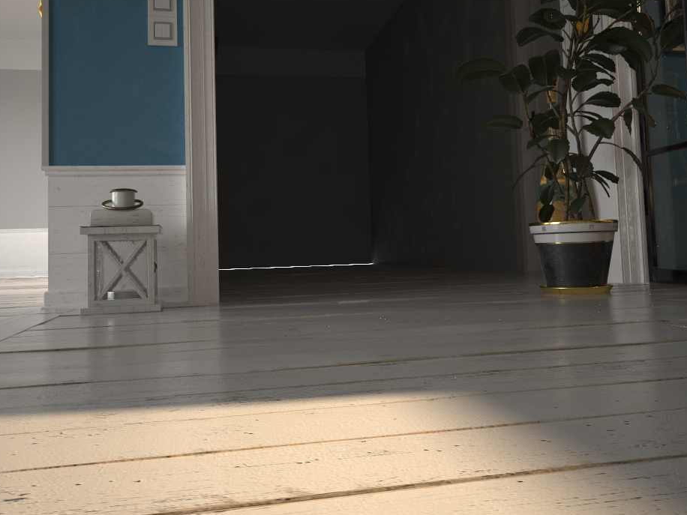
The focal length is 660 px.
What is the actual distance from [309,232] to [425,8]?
11.6 ft

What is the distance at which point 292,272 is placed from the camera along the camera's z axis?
6538 mm

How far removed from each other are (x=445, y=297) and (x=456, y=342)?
129cm

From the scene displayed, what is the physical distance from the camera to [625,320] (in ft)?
5.70

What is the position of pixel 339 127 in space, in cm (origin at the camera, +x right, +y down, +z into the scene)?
(-6, -182, 913)

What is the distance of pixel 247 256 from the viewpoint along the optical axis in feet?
29.2

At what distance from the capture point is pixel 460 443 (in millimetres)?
729

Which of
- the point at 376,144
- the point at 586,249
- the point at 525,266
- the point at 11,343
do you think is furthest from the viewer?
the point at 376,144

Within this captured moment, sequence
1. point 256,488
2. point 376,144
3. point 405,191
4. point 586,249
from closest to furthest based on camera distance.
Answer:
1. point 256,488
2. point 586,249
3. point 405,191
4. point 376,144

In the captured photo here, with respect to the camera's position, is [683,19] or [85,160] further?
[85,160]

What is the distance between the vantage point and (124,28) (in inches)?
111

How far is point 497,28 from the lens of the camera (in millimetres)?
5016

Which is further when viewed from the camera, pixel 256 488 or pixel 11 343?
pixel 11 343

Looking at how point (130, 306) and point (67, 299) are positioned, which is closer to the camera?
point (130, 306)

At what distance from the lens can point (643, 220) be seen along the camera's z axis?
10.7 ft

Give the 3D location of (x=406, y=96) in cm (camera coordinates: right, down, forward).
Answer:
(71, -182, 735)

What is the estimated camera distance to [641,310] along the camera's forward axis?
6.54ft

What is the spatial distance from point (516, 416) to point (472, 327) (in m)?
0.88

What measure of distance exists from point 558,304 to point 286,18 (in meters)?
6.42

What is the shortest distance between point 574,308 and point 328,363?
45.2 inches

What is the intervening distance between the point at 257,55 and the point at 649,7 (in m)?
6.52

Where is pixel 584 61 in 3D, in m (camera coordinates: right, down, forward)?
(1.06, -0.86, 2.85)

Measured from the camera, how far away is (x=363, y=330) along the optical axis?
5.73 feet
